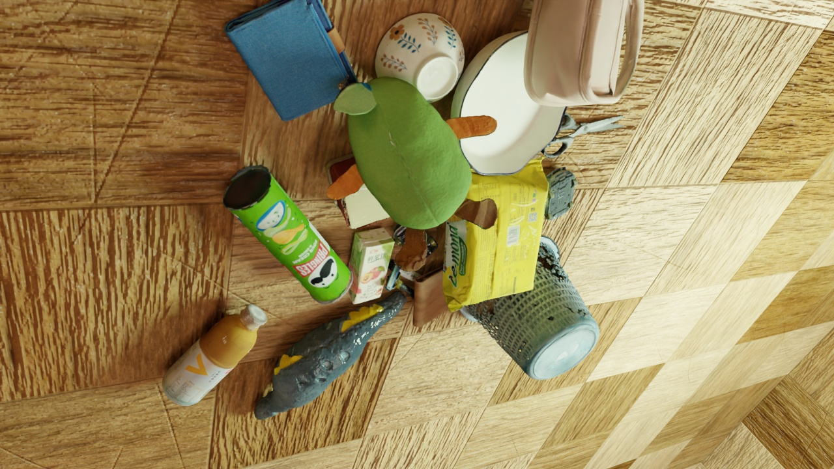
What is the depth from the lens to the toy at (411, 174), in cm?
72.8
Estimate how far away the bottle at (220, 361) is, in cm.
89.9
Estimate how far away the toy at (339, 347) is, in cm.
101.5
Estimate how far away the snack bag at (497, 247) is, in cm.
93.6
